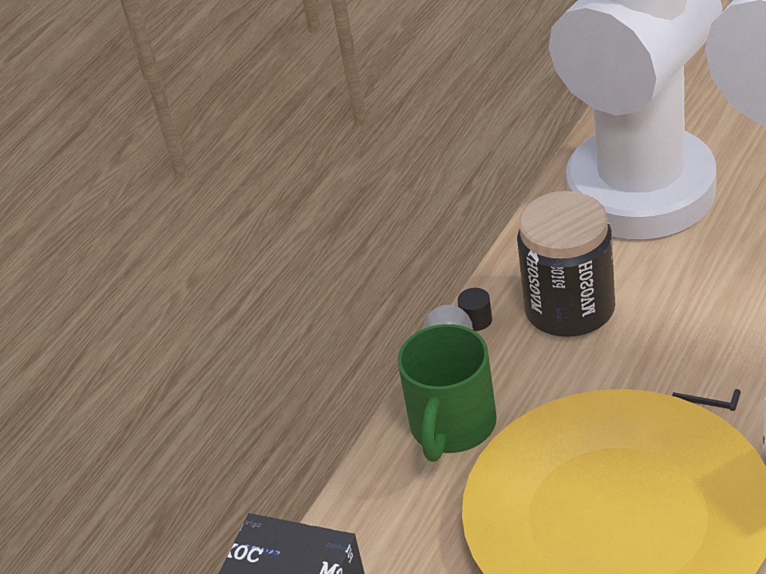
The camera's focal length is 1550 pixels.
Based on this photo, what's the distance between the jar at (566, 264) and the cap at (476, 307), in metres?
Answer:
The actual distance between the jar at (566, 264) and the cap at (476, 307) is close to 0.10m.
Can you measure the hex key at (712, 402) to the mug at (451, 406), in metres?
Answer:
The actual distance between the hex key at (712, 402) and the mug at (451, 406) is close to 0.22m.
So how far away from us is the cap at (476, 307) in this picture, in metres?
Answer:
The distance between the lens and the cap at (476, 307) is 1.34m.
